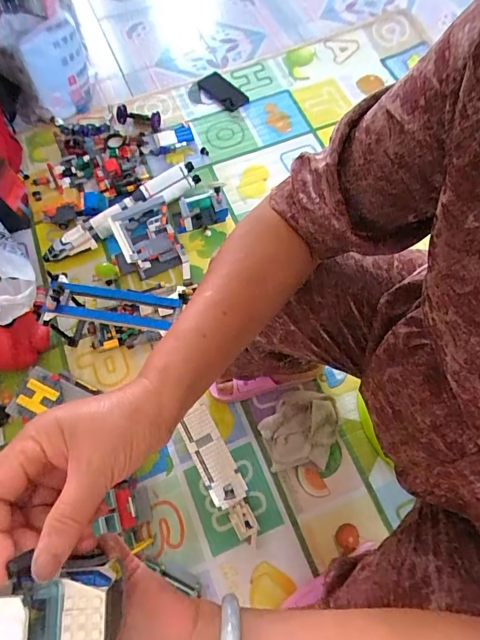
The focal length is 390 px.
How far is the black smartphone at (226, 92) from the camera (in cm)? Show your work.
Edges: (203, 78), (241, 107)
Physical size across the line of sight ≈ 14.1 cm
Apparent size = √((241 - 203)² + (107 - 78)²) = 48 px
Distance = focal length × physical size / apparent size = 390 × 14.1 / 48 = 114.6 cm
